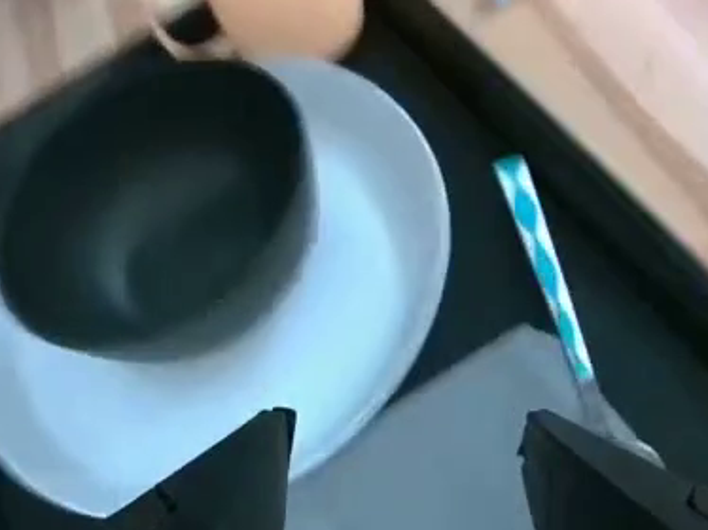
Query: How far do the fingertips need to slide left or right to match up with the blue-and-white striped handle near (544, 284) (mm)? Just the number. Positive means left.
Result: -70
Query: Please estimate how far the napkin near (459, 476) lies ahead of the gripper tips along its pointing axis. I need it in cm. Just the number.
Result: 11.9
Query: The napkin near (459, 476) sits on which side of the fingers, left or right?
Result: right
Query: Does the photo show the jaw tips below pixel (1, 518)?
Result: No.
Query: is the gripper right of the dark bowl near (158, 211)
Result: Yes.
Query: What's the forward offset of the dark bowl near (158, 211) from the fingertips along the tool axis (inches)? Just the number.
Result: 8.8
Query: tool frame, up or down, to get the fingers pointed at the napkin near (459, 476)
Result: down
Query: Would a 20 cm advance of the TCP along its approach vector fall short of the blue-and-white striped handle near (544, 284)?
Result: No.
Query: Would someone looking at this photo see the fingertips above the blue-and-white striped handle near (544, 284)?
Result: No.
